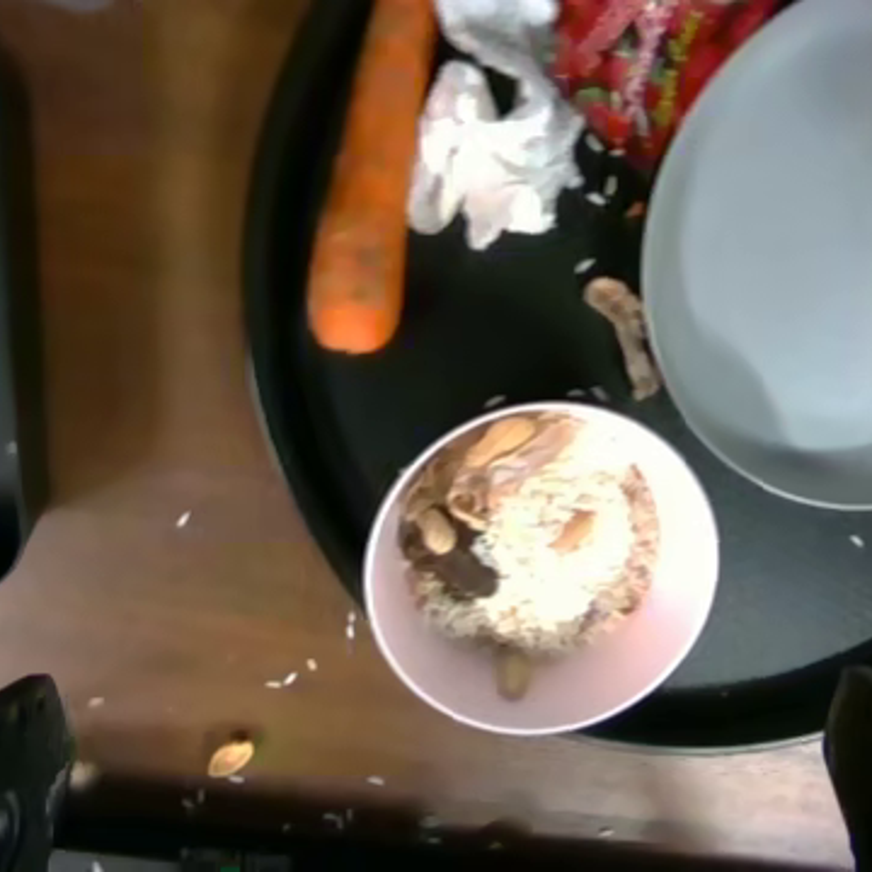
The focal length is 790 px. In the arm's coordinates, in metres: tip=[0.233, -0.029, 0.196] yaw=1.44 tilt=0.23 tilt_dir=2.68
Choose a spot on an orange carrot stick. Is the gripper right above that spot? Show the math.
Orange carrot stick: at (362, 182)
Spot straight below the gripper: (410, 398)
Offset right in the image ≈ -0.016 m
Offset up in the image ≈ 0.076 m
Image right, in the arm's axes = (cos(yaw), sin(yaw)) = (cos(1.44), sin(1.44)) = (0.130, 0.991)
Image up, in the arm's axes = (-sin(yaw), cos(yaw)) = (-0.991, 0.130)
Move = offset right × image right + offset up × image up = -0.016 × (0.130, 0.991) + 0.076 × (-0.991, 0.130) = (-0.077, -0.006) m
Target = tip + move = (0.233, -0.029) + (-0.077, -0.006) = (0.156, -0.035) m
Length of the move = √((-0.077)² + (-0.006)²) = 0.077 m
Lined up (within 0.02 m)? 0.077 ≥ 0.02, so no
